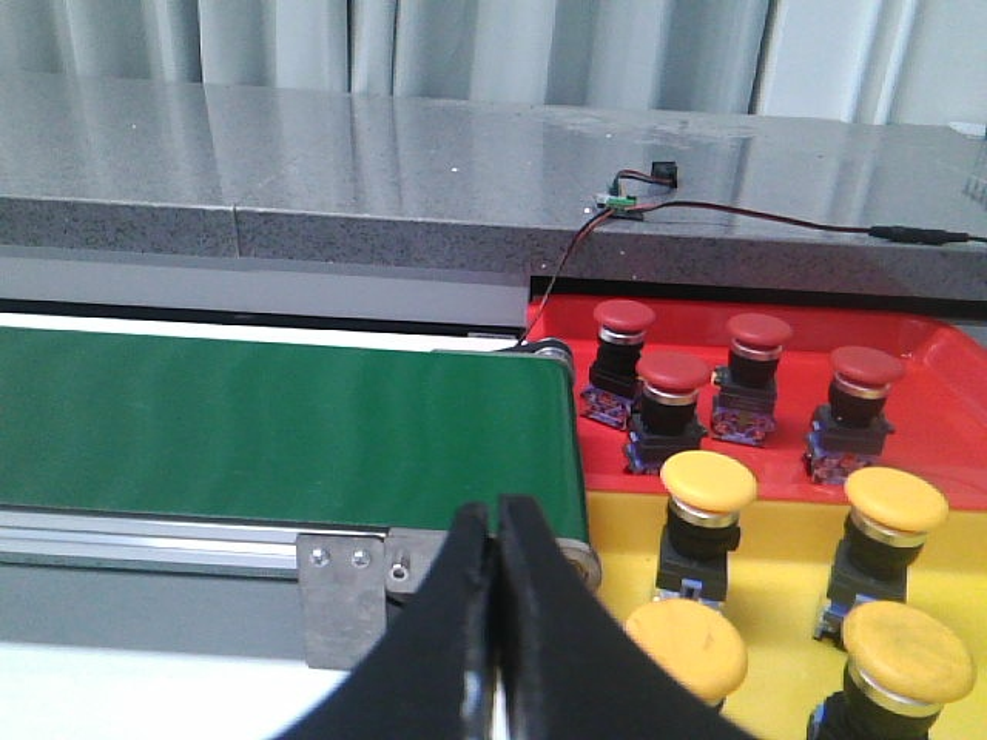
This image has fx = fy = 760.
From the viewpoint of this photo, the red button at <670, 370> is 39.2 cm away.
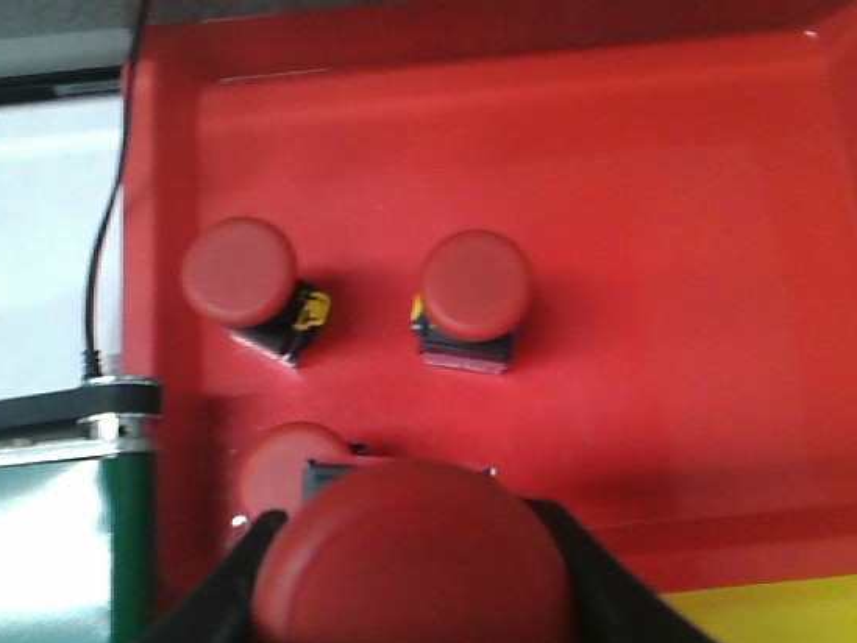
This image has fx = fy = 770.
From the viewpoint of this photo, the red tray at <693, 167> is 34.0 cm away.
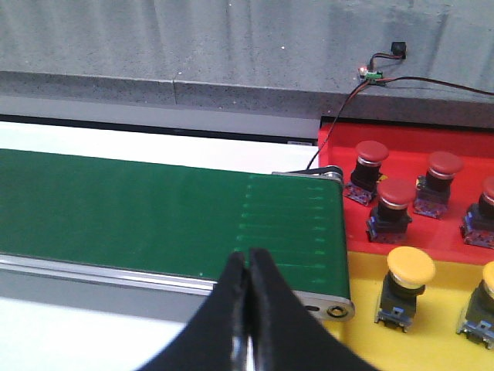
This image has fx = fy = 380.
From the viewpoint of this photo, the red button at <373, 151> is 44.3 cm away.
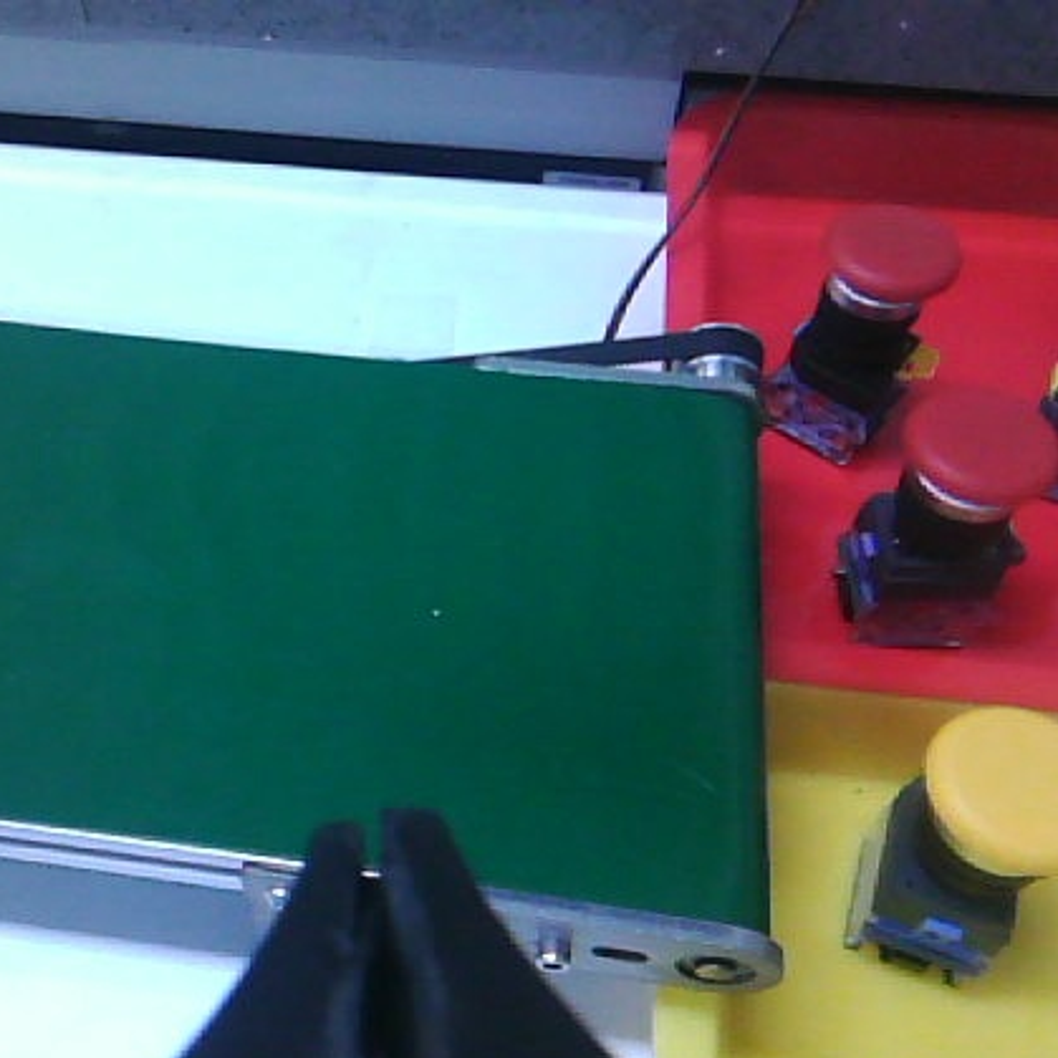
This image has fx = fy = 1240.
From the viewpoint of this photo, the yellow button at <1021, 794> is 25.8 cm away.
